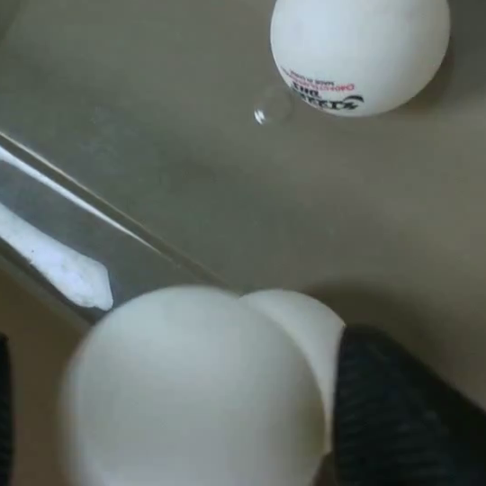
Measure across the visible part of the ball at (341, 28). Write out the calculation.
Physical size: about 3.7 cm
Edges: (270, 28), (449, 28)
Apparent size = 449 - 270 = 179 px
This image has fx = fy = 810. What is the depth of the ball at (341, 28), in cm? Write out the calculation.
Depth = focal length * physical size / apparent size = 810 * 3.7 / 179 = 16.7 cm
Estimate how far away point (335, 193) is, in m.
0.205
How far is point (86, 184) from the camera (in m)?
0.231
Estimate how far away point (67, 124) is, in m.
0.234
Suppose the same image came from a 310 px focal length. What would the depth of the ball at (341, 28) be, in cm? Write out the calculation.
Depth = focal length * physical size / apparent size = 310 * 3.7 / 179 = 6.4 cm
